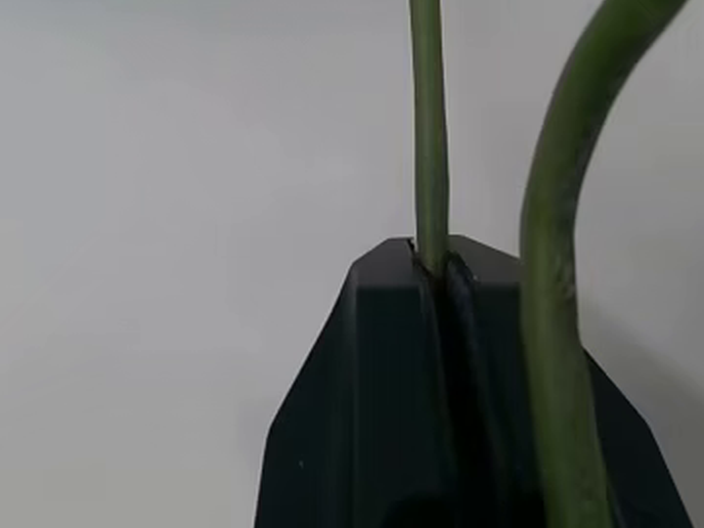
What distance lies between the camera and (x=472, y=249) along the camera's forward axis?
0.084 metres

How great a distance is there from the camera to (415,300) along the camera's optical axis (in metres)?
0.073

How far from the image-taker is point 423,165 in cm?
9.0

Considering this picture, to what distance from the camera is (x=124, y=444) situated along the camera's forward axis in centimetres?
13.6

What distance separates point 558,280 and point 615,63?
17 millimetres

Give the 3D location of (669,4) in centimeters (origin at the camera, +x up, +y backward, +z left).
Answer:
(1.8, -5.2, -2.3)

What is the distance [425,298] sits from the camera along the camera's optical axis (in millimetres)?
73

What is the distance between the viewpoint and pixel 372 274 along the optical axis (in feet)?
0.258

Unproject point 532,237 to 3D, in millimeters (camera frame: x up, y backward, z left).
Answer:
(2, -59, -14)

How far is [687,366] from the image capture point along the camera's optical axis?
0.123 meters

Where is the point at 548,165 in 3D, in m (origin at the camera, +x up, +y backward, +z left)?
(0.007, -0.057, -0.015)

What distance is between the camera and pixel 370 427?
0.063m

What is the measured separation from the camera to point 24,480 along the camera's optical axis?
13.9 centimetres
